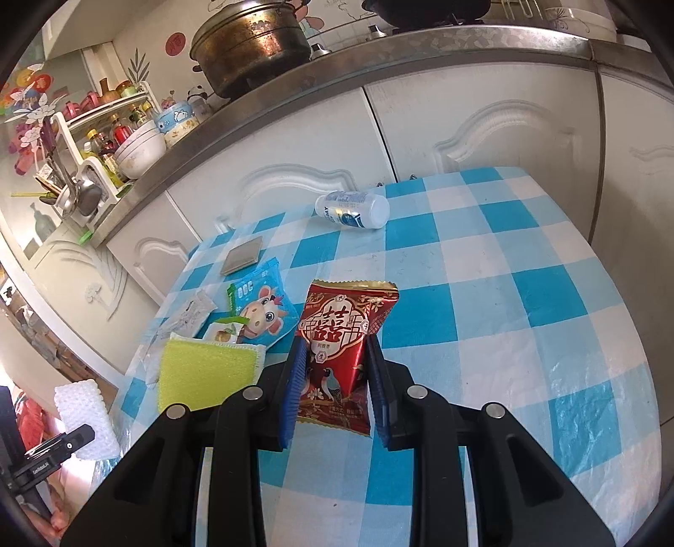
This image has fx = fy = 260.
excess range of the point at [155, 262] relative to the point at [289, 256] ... 25.2 cm
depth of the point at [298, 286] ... 27.1 cm
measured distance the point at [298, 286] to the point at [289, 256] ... 6.3 cm
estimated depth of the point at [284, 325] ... 22.1 cm
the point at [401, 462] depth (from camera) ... 12.1 cm
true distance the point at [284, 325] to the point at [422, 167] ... 29.9 cm
